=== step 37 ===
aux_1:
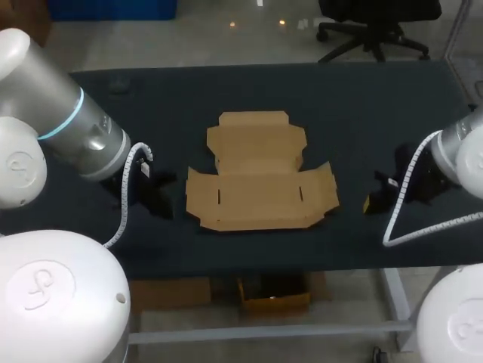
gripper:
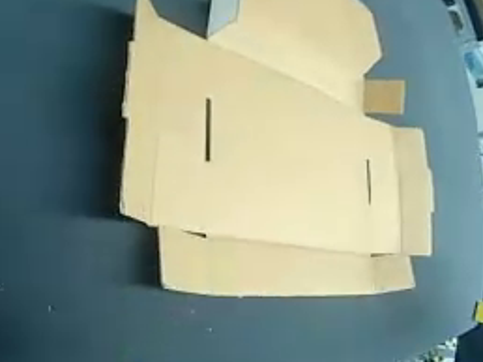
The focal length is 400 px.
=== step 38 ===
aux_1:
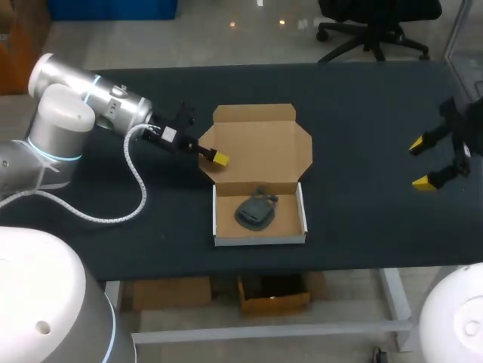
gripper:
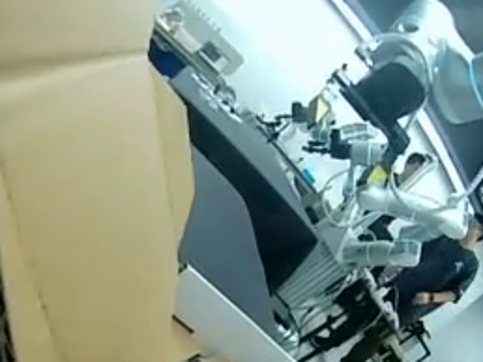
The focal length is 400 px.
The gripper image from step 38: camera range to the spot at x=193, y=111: 47 in.
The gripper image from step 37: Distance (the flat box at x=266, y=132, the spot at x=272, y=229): 3 in.
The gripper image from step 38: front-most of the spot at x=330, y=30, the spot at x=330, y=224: The spot at x=330, y=224.
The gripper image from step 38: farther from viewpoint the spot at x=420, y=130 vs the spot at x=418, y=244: The spot at x=420, y=130.
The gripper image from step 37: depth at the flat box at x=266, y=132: 12 in.
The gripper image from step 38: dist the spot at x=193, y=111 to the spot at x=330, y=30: 150 in.
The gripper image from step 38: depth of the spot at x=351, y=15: 168 in.
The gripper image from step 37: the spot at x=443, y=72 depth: 25 in.
